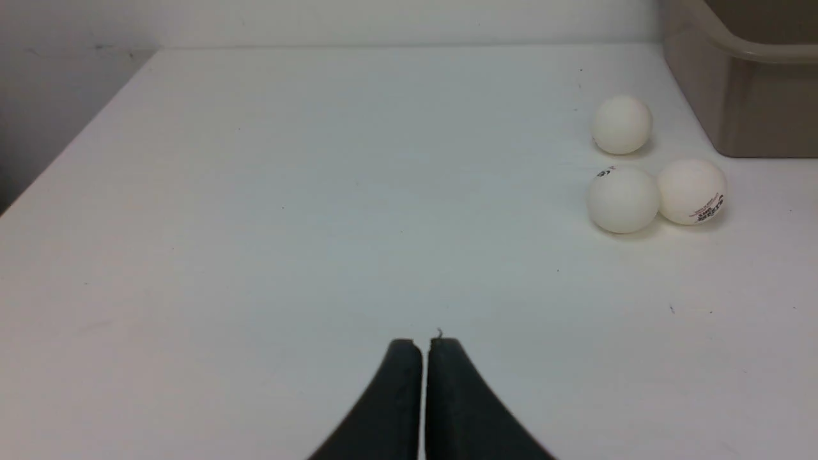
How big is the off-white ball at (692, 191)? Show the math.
Actual span: about 3.8 cm
Edge pixels: (689, 159), (696, 223)
Span in pixels = sqrt((696 - 689)^2 + (223 - 159)^2) = 64 px
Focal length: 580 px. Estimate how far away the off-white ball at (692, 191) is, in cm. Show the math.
Depth = focal length * actual span / span in pixels = 580 * 3.8 / 64 = 34.4 cm
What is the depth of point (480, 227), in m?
0.36
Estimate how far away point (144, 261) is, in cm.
35.0
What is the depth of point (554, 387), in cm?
27.7
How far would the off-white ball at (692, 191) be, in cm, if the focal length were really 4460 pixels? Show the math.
Depth = focal length * actual span / span in pixels = 4460 * 3.8 / 64 = 264.8 cm
